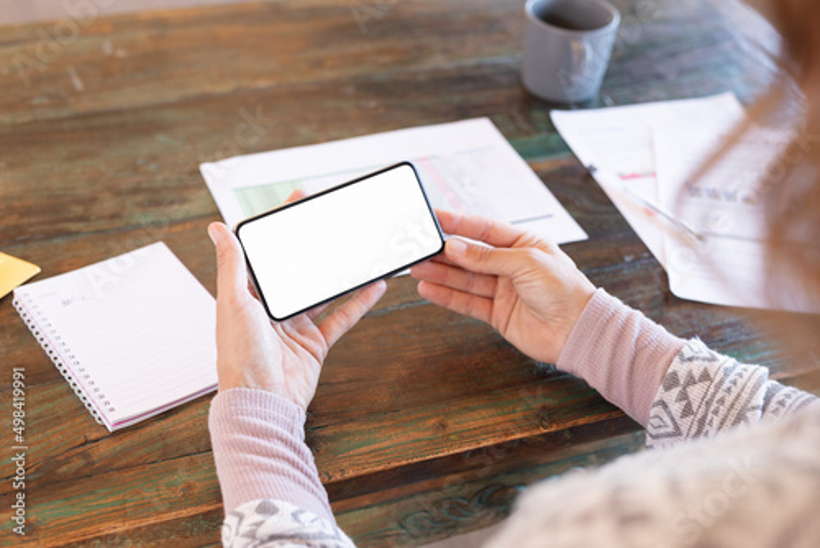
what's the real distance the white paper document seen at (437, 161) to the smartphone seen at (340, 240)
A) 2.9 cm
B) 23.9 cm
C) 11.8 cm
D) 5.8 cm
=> B) 23.9 cm
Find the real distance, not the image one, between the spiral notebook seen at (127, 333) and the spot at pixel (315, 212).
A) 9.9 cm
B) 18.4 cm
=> B) 18.4 cm
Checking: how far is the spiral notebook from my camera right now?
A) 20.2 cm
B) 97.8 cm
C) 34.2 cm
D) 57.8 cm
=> B) 97.8 cm
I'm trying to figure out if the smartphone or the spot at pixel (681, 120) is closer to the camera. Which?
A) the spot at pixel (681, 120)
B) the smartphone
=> B) the smartphone
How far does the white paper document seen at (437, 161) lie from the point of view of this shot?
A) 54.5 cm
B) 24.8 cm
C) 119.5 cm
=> C) 119.5 cm
